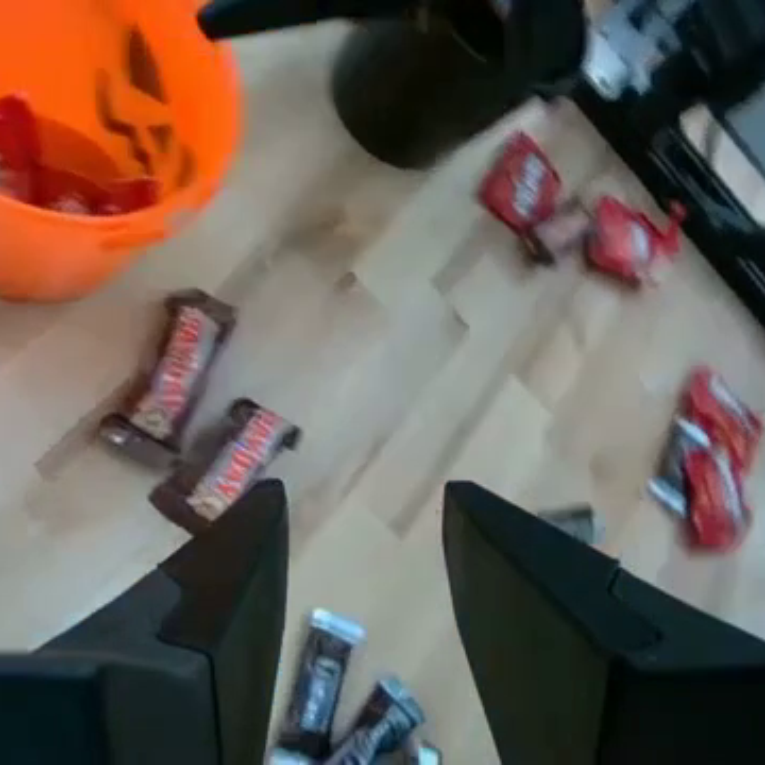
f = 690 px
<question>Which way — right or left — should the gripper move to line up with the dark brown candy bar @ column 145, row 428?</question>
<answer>Left.</answer>
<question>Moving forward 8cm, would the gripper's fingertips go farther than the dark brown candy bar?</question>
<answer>No.</answer>
